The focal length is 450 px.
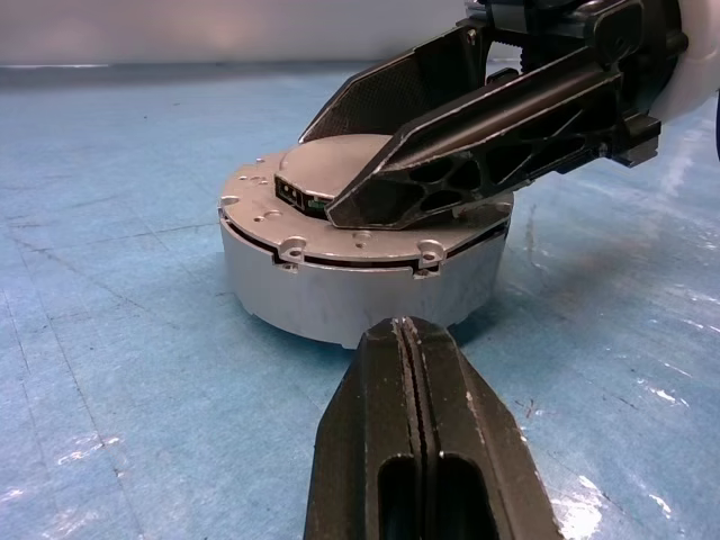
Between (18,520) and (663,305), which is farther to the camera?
(663,305)

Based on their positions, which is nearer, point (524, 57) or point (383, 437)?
point (383, 437)

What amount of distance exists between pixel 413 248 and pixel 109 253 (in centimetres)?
13.0

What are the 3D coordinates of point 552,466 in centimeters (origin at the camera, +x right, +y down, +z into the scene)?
(4.9, 4.8, 11.4)

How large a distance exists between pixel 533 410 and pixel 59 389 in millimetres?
134

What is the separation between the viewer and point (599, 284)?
190mm

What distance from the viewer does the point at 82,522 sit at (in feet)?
0.31

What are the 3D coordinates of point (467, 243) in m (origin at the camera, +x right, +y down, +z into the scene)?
(0.028, -0.010, 0.119)

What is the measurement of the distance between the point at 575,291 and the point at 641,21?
103 mm

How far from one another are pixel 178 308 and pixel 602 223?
0.22 meters

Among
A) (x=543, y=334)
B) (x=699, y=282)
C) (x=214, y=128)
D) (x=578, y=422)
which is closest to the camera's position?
(x=578, y=422)

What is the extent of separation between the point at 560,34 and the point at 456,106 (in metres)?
0.04

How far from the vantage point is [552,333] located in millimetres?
159

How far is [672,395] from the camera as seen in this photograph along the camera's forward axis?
14.0cm

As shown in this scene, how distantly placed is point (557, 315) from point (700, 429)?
55 mm

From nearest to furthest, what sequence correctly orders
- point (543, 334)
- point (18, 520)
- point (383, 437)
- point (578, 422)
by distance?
1. point (383, 437)
2. point (18, 520)
3. point (578, 422)
4. point (543, 334)

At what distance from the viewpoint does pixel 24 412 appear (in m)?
0.11

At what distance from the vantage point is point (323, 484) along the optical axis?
0.190ft

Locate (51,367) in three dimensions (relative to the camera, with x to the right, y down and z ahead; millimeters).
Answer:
(-91, 25, 127)

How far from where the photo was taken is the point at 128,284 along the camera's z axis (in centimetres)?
16.0

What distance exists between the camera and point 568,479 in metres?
0.11

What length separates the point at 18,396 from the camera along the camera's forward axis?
0.12 metres

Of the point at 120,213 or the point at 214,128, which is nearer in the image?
the point at 120,213
